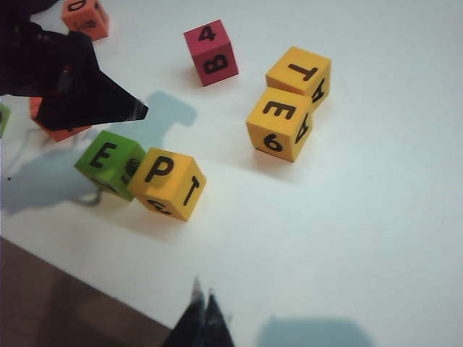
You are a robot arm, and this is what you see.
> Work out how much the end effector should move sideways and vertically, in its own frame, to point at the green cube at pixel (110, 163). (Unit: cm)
left: 12.4 centimetres, then down: 8.6 centimetres
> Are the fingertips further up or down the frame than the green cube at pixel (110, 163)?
down
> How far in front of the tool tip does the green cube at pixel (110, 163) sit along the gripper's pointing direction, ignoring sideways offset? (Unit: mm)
227 millimetres
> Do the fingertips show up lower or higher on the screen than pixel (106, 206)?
lower
